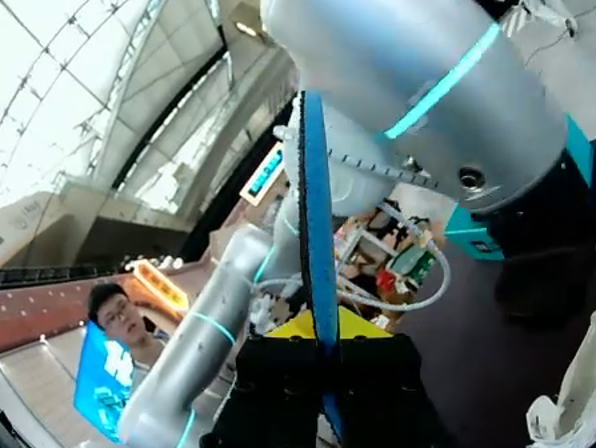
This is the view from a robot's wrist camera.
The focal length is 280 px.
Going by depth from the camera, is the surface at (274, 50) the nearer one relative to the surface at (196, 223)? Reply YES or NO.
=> YES.
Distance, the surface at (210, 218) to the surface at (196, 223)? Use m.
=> 0.46 m.
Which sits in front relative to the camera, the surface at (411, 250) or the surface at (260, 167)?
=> The surface at (411, 250).
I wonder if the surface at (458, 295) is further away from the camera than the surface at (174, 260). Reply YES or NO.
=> NO.
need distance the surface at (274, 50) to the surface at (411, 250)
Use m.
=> 6.14 m.
